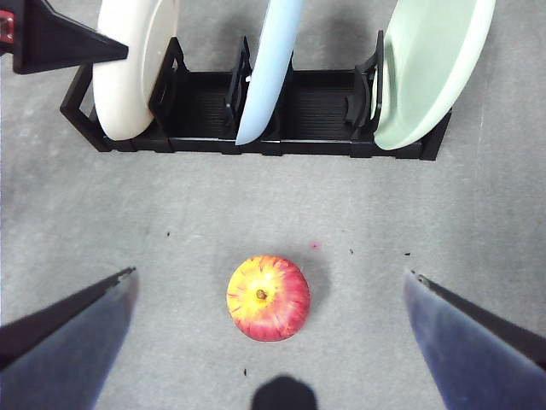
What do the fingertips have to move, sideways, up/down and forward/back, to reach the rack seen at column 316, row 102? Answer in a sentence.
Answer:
The move is 4.5 cm to the right, 1.8 cm up and 36.2 cm forward.
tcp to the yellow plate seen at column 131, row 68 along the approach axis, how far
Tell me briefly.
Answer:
Approximately 24.2 cm.
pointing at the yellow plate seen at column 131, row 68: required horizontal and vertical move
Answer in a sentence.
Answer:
Move 12.8 cm to the left and 6.0 cm up to align with the yellow plate seen at column 131, row 68.
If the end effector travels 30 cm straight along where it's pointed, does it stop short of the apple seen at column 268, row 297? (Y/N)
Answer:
N.
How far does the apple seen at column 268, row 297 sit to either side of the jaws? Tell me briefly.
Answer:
Roughly 0.9 cm to the left.
